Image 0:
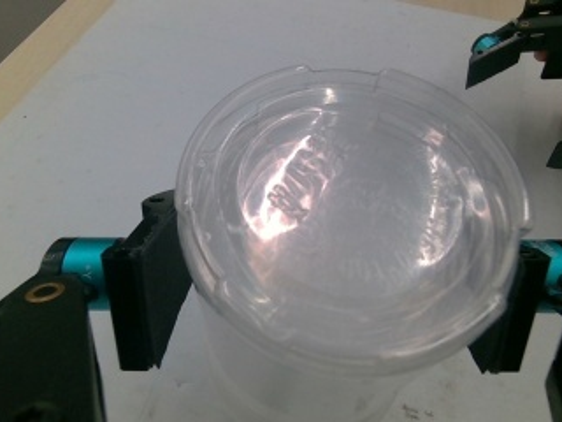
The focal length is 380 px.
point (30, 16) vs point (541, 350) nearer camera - point (541, 350)
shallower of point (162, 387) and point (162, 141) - point (162, 387)
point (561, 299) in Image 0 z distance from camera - 8.0 centimetres
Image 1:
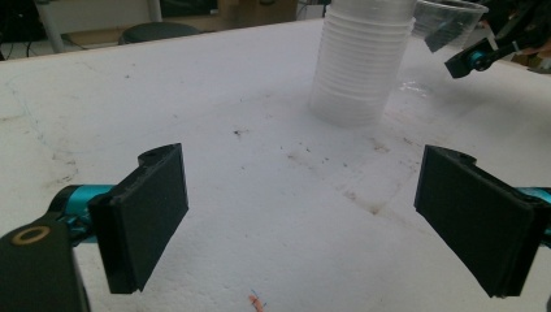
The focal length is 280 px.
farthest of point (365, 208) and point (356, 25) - point (356, 25)
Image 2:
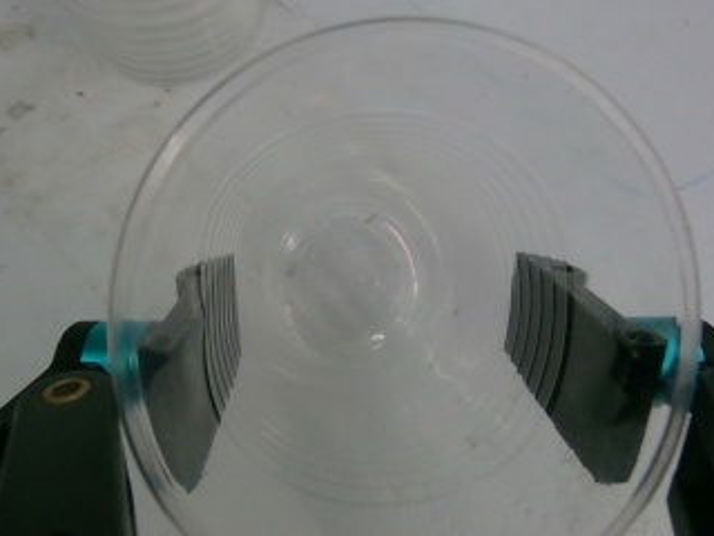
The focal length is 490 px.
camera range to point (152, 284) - 14.4 centimetres
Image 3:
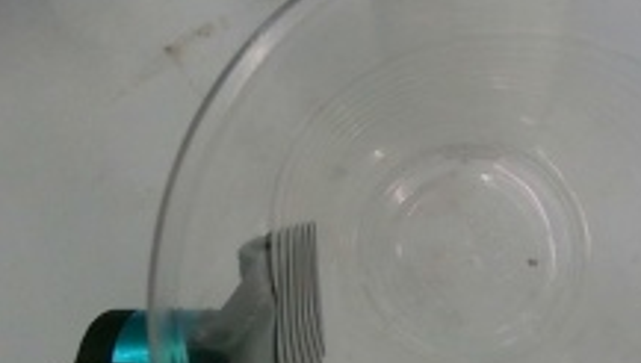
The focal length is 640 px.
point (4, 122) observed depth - 29.2 centimetres
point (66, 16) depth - 32.0 centimetres
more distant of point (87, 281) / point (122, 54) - point (122, 54)
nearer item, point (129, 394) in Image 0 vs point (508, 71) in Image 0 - point (129, 394) in Image 0
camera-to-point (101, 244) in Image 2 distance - 15.2 centimetres
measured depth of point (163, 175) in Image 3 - 26.6 centimetres
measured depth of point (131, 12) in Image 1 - 155.4 centimetres
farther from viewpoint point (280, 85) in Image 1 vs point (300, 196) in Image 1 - point (280, 85) in Image 1
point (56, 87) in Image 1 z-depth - 26.1 centimetres
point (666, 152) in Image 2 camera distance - 19.1 centimetres
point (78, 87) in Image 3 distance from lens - 29.7 centimetres
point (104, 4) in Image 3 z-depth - 32.1 centimetres
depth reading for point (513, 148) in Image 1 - 25.6 centimetres
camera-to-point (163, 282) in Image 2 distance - 14.6 centimetres
